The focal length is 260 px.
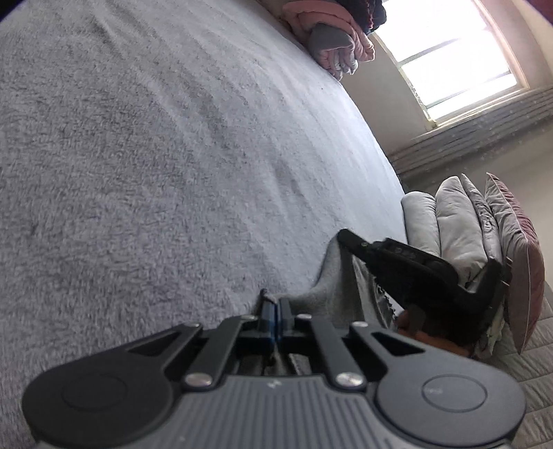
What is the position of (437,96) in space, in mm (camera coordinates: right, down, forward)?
(1607, -1446, 1857)

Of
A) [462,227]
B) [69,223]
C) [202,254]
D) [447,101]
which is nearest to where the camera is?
[69,223]

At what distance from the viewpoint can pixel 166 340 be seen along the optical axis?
76 mm

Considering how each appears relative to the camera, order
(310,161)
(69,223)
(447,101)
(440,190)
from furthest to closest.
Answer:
(447,101)
(440,190)
(310,161)
(69,223)

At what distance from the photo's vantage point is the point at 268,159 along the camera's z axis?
243mm

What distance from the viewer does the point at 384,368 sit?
6.2 centimetres

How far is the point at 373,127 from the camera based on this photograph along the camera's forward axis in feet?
6.81

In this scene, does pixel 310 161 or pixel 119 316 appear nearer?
pixel 119 316

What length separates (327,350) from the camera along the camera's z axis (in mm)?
73

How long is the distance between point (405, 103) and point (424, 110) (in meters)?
0.23

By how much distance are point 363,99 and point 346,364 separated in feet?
8.12

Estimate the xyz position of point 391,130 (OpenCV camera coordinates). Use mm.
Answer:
(1075, -1029, 2033)

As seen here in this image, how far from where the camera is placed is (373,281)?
32.1cm

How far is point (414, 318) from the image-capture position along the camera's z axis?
216mm

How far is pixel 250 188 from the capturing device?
0.20m

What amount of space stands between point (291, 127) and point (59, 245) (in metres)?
0.31

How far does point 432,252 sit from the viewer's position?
2.199 ft

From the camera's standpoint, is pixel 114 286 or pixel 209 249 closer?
pixel 114 286

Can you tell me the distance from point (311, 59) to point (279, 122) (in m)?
0.78

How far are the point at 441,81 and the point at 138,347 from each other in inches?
112.92

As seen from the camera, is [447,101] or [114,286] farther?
[447,101]

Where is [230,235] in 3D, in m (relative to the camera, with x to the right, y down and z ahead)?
(-0.028, -0.005, 0.165)

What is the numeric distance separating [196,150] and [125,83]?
0.247 feet
